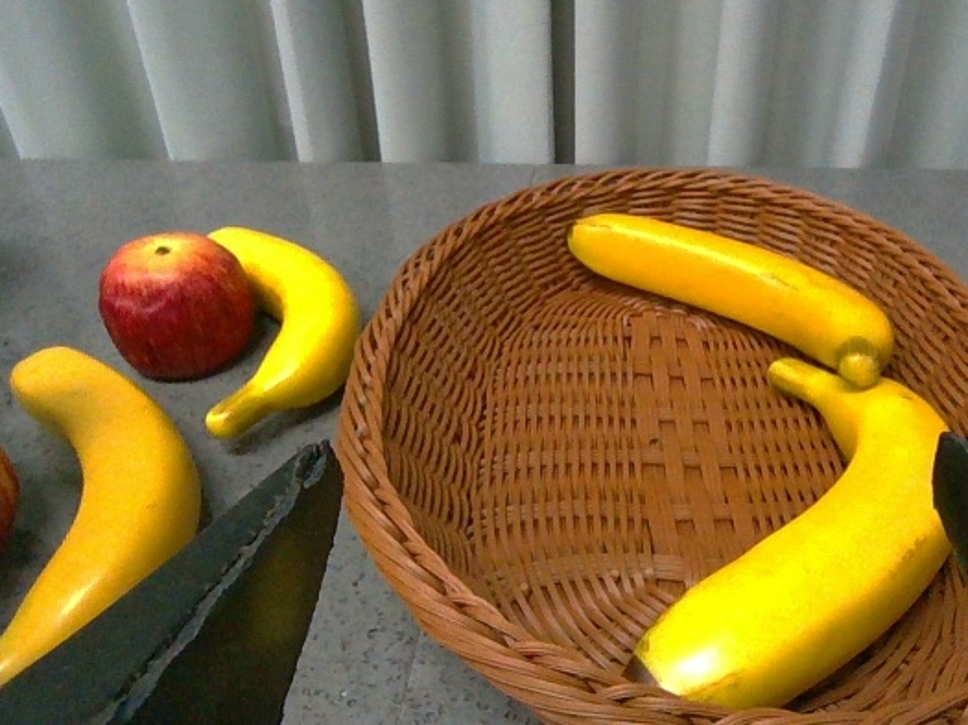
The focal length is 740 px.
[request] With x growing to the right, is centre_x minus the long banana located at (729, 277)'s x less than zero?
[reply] Yes.
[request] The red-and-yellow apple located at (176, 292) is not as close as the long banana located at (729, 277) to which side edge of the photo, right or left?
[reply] Right.
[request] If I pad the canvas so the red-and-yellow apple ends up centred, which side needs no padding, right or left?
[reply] Right.
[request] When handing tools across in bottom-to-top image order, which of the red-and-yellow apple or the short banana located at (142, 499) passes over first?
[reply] The short banana.
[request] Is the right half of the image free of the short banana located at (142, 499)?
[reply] Yes.
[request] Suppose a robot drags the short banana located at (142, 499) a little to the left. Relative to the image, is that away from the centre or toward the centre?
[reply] Away from the centre.
